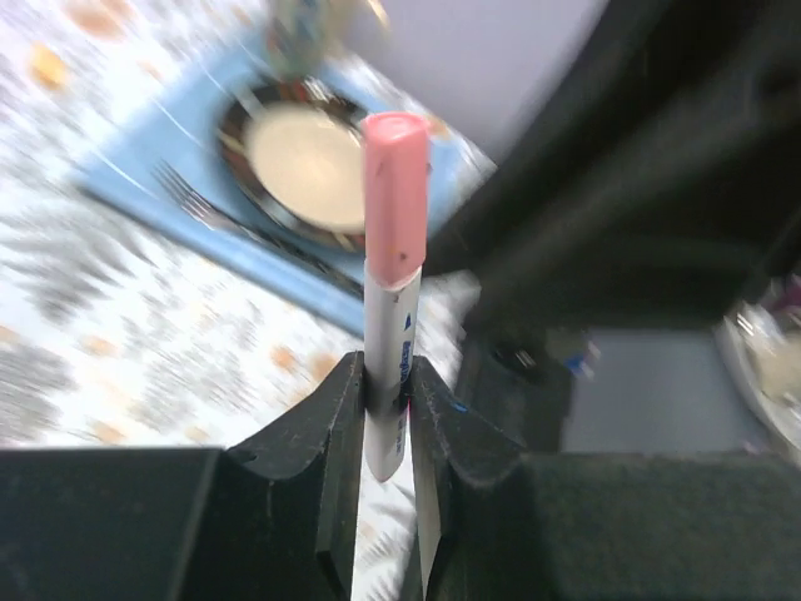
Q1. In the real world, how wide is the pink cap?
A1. 1.2 centimetres

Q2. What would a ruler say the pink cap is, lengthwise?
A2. It comes to about 3.4 centimetres.

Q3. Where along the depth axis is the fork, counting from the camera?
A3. Around 41.5 centimetres.

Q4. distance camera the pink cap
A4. I'd say 8.5 centimetres.

